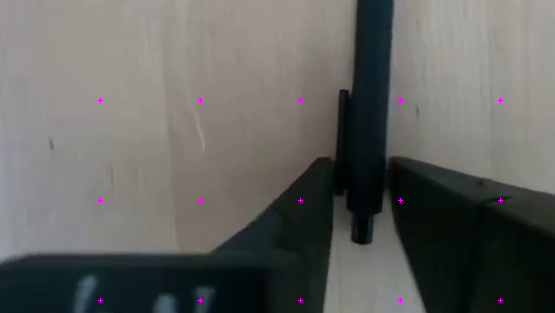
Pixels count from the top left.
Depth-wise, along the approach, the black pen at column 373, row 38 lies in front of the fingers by 0.7 cm.
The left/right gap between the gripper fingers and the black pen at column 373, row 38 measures 0.2 cm to the right.
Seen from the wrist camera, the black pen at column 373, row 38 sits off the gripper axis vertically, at 4.0 cm up.
